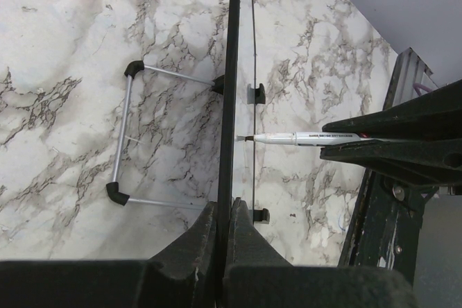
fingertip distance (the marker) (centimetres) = 9
